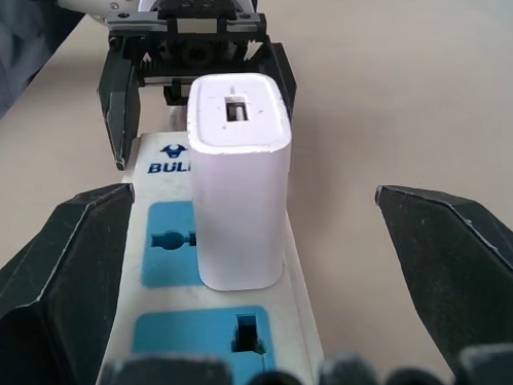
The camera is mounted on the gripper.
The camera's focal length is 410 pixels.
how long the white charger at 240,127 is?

about 0.060 meters

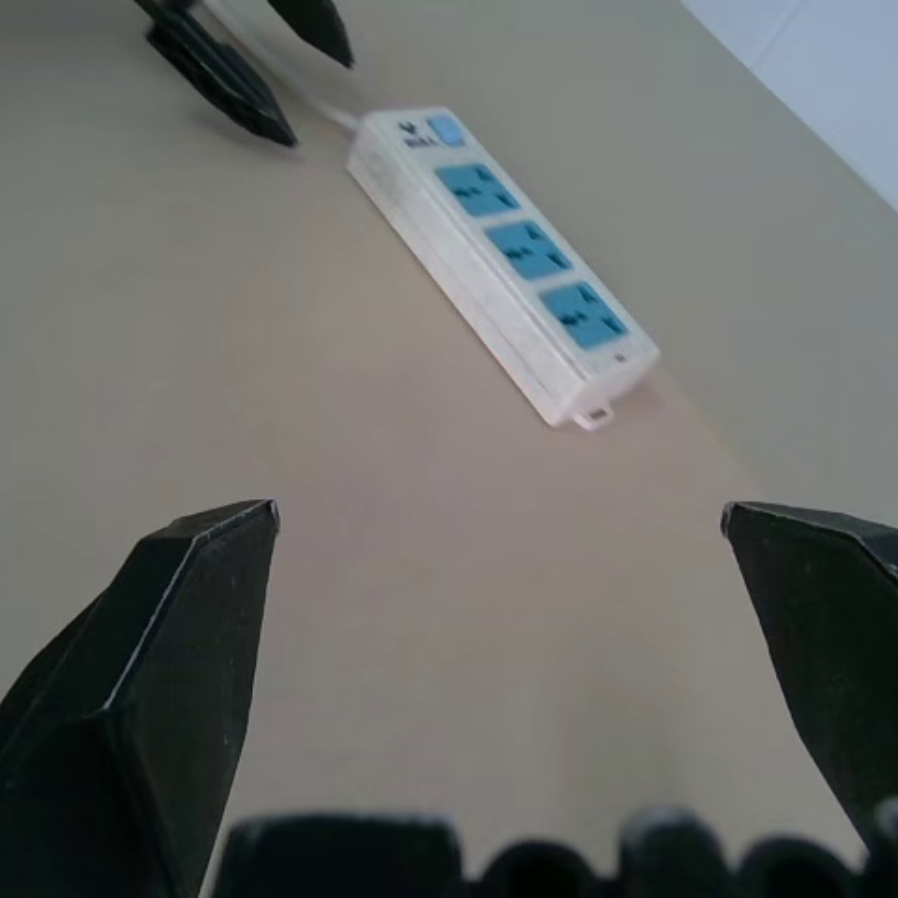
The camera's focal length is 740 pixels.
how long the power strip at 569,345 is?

about 0.176 meters

